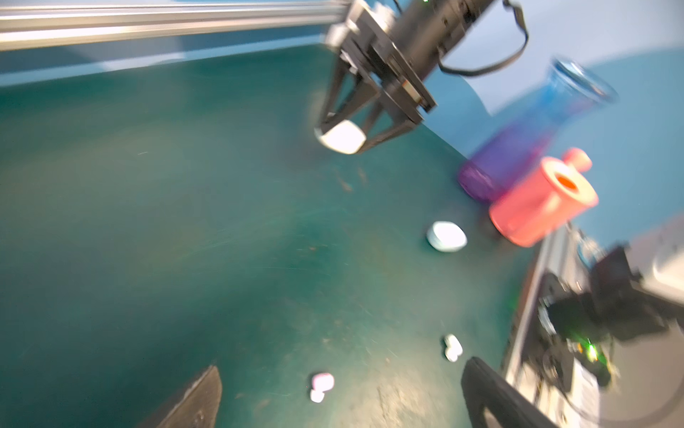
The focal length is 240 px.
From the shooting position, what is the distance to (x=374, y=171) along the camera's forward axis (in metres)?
0.458

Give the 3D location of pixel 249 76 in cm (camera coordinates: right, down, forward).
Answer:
(-18.0, -31.3, 49.7)

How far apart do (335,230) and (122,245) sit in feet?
0.839

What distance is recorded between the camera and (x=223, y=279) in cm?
28.0

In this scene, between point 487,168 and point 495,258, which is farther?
point 487,168

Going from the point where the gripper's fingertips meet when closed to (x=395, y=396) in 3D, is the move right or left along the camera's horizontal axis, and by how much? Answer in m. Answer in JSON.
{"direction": "right", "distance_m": 0.068}

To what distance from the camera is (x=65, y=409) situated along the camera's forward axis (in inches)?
7.63

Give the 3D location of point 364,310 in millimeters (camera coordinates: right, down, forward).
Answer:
(37, 87, 310)

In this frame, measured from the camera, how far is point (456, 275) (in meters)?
0.385

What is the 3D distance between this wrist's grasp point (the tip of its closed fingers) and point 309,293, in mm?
209

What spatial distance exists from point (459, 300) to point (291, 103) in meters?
0.458

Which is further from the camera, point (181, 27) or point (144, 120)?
point (181, 27)

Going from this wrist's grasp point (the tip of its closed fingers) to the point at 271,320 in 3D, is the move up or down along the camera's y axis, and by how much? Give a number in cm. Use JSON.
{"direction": "down", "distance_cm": 3.5}

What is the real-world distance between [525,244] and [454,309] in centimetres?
25.0

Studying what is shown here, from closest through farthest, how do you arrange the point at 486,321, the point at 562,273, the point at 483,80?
1. the point at 486,321
2. the point at 562,273
3. the point at 483,80

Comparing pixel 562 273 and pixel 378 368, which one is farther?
pixel 562 273

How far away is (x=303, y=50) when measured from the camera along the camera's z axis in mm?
622

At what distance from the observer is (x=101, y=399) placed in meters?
0.203

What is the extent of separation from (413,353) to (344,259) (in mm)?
141

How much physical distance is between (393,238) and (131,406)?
0.351 metres

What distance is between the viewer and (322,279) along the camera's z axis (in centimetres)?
31.4

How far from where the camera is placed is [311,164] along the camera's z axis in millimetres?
417

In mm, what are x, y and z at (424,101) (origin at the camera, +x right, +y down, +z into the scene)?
(87, -126, 236)

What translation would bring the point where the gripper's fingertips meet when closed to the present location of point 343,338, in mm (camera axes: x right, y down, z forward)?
(9, 60, 191)

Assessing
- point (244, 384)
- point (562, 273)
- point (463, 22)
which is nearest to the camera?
point (463, 22)

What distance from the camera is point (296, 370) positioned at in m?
0.255

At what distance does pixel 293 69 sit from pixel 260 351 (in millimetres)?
567
